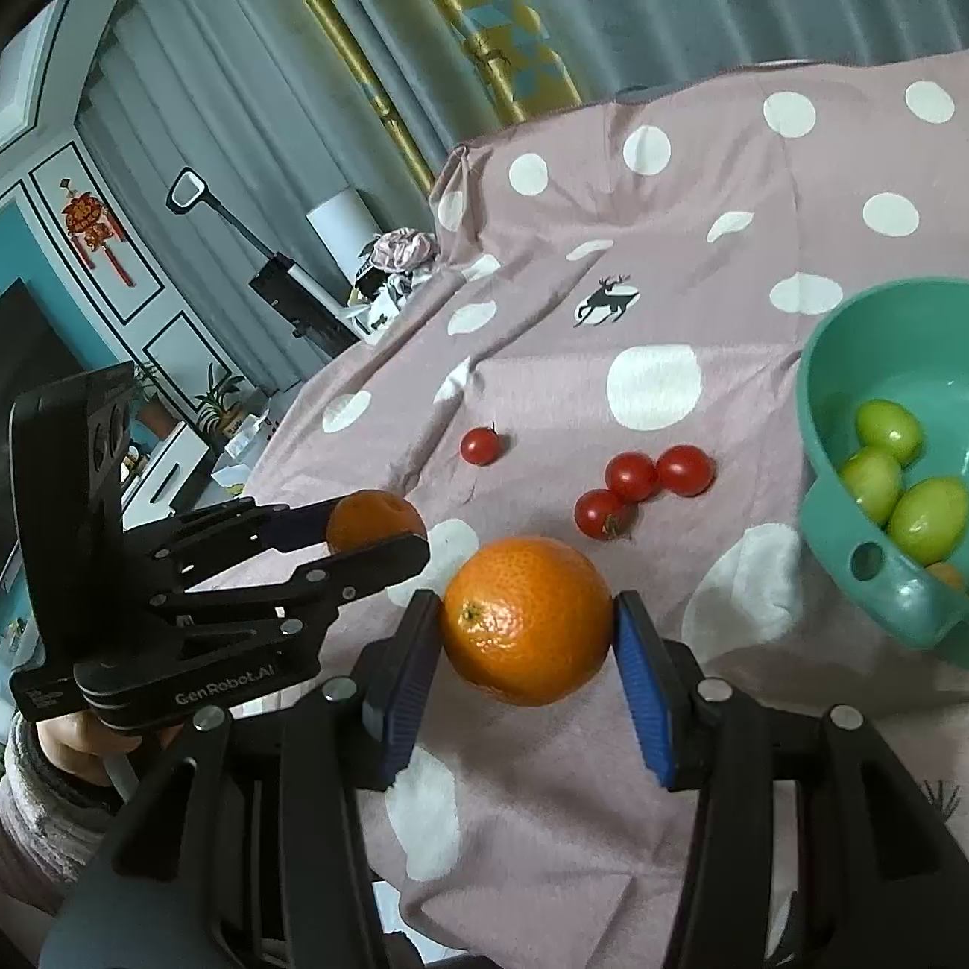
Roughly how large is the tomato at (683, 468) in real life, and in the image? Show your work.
True size ≈ 3.1 cm
Edges: (662, 454), (709, 486)
Size in the image = √((709 - 662)² + (486 - 454)²) = 57 px
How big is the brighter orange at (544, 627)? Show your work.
True size ≈ 4.3 cm
Edges: (455, 577), (603, 661)
Size in the image = √((603 - 455)² + (661 - 577)²) = 170 px
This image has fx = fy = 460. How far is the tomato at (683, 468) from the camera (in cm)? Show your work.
Depth = focal length × true size / size in the image = 460 × 3.1 / 57 = 25.0 cm
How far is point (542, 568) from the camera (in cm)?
10.9
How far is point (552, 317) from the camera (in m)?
0.452
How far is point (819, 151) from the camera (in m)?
0.345
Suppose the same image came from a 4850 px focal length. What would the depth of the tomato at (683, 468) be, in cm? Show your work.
Depth = focal length × true size / size in the image = 4850 × 3.1 / 57 = 263.8 cm
